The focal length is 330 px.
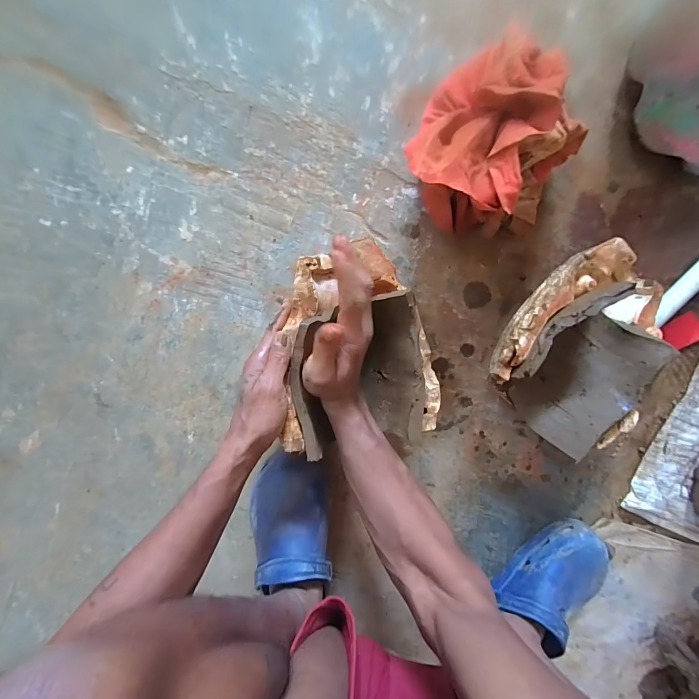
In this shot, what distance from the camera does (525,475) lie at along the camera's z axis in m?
0.501

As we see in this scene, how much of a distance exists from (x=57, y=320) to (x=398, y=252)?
18.15 inches

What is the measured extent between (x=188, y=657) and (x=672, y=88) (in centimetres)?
62.8

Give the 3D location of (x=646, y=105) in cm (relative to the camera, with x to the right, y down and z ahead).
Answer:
(33.5, -27.5, 37.7)

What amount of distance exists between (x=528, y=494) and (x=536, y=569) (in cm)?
9.8

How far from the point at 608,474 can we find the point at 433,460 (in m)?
0.269

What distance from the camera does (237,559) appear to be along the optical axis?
522 mm

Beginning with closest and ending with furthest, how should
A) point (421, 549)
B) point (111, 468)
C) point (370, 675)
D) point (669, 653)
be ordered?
1. point (421, 549)
2. point (370, 675)
3. point (111, 468)
4. point (669, 653)

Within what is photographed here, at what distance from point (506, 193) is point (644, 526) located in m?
0.558

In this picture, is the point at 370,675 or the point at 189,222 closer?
the point at 370,675

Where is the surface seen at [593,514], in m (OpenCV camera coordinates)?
(0.376, 0.254, 0.515)

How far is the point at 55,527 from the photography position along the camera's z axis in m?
0.489

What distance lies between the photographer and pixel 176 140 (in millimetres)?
415

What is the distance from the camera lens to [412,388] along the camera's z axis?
38.2cm

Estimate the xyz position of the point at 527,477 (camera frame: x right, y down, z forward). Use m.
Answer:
(0.267, 0.192, 0.501)

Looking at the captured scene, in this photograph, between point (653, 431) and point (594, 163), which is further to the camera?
point (653, 431)

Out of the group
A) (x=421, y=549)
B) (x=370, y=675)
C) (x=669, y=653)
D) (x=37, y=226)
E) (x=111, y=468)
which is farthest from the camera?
(x=669, y=653)

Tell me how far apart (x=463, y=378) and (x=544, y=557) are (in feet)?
0.927

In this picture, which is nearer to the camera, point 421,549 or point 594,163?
point 421,549

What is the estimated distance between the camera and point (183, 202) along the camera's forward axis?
42.7 cm

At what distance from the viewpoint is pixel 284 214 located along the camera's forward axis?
435mm

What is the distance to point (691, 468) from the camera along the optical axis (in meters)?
0.501

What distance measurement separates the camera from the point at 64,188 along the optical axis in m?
0.416
